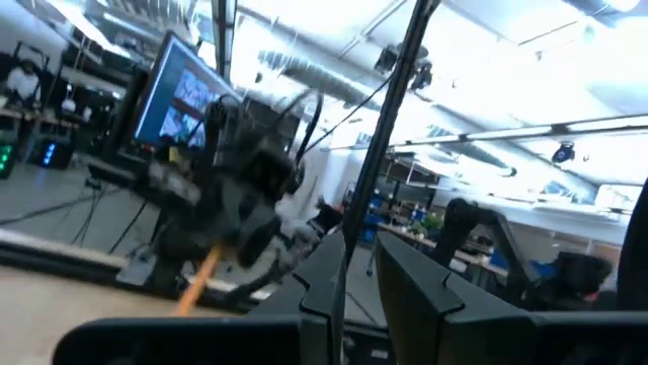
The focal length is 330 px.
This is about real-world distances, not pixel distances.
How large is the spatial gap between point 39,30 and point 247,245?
5.75 meters

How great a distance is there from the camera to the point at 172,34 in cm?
119.5

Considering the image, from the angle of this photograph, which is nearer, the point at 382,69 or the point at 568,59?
the point at 568,59

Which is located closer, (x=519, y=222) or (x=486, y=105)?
(x=486, y=105)

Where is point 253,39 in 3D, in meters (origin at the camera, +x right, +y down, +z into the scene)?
(-0.974, -1.959, 4.356)

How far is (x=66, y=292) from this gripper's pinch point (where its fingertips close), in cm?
66.3

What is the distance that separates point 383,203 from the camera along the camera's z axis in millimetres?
5438

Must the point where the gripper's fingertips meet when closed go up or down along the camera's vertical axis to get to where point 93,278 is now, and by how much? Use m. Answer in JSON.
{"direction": "down", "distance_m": 0.157}

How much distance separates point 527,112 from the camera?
4112mm

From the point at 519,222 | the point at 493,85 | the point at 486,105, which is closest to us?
the point at 493,85

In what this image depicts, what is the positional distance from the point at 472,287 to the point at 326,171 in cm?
496.2

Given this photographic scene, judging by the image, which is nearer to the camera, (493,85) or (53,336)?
(53,336)

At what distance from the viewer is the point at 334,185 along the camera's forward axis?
196.30 inches

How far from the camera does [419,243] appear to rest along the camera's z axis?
13.650 ft

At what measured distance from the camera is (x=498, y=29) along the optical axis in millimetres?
3214

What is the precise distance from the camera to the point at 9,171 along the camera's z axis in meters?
3.93

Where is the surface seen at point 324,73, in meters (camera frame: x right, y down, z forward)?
(-0.030, -1.568, 4.574)

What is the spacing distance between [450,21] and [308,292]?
3.90 metres

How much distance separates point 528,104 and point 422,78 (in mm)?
1313

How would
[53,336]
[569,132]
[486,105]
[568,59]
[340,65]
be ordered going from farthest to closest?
1. [340,65]
2. [486,105]
3. [568,59]
4. [569,132]
5. [53,336]

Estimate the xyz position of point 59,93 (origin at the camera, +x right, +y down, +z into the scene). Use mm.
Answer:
(-3657, -1260, 4434)

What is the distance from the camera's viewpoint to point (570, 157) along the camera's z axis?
477.2 cm

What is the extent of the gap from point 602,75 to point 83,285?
4317mm

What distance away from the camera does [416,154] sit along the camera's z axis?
215.58 inches

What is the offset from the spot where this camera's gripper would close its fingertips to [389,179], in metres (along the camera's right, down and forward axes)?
(1.033, -0.119, 5.361)

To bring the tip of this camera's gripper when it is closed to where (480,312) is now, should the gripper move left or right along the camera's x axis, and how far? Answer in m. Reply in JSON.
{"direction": "right", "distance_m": 0.017}

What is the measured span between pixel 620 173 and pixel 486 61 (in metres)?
2.99
